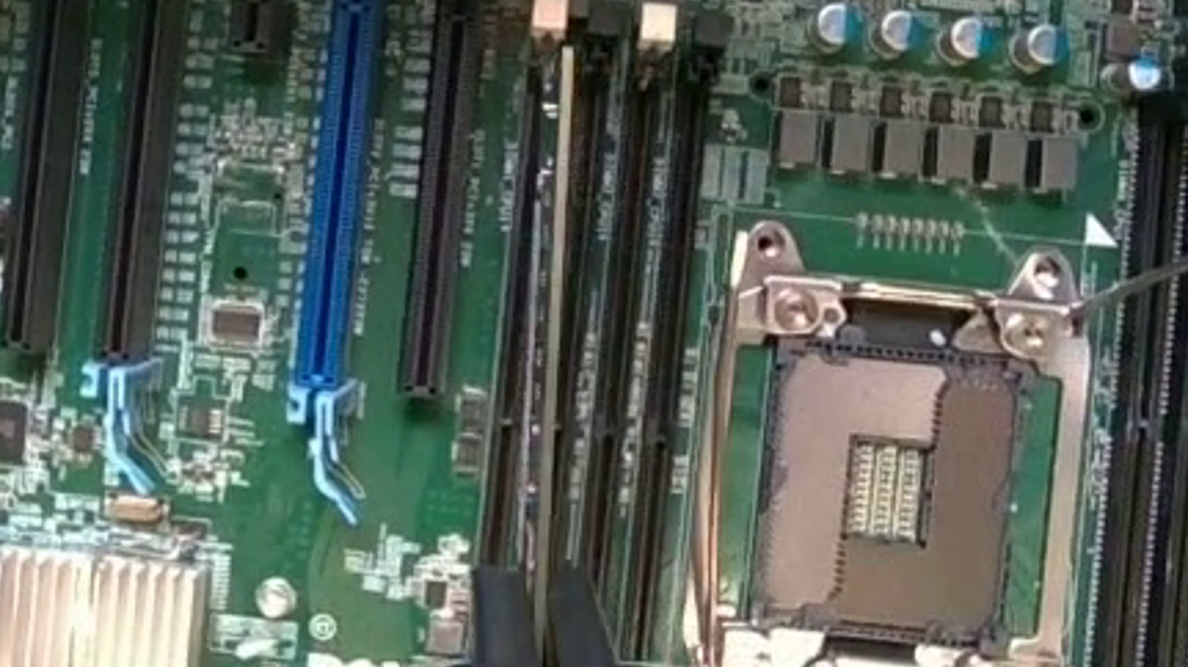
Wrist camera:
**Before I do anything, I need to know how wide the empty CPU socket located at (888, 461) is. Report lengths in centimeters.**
4.8 cm

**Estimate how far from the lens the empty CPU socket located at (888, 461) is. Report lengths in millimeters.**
219 mm

